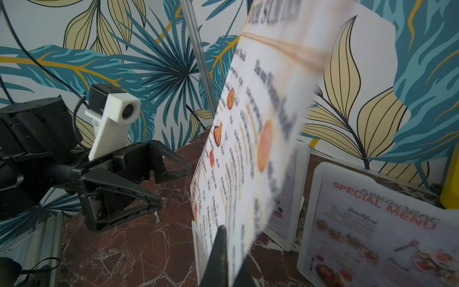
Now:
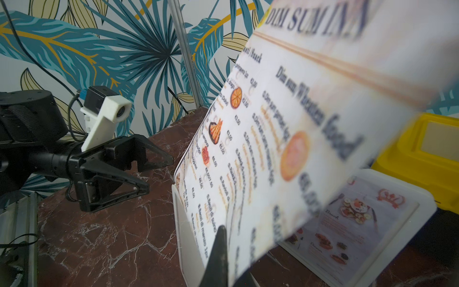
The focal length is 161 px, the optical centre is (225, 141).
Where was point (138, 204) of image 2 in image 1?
[156, 228]
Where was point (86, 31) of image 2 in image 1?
[112, 57]
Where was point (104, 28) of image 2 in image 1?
[128, 53]
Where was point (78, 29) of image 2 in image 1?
[105, 56]
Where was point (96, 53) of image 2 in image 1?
[120, 76]
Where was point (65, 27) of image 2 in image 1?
[94, 55]
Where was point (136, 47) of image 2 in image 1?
[157, 68]
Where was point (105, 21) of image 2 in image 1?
[129, 47]
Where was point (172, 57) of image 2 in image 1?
[190, 75]
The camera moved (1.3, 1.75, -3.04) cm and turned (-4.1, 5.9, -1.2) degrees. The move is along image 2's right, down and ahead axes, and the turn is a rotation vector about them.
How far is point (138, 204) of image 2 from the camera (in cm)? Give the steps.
Same point in image 1: (156, 228)
Lens distortion: small, but non-square pixels can throw off triangulation
Depth ≈ 46.7 cm
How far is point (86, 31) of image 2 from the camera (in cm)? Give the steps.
Same point in image 1: (112, 57)
Lens distortion: small, but non-square pixels can throw off triangulation
Depth ≈ 52.8 cm
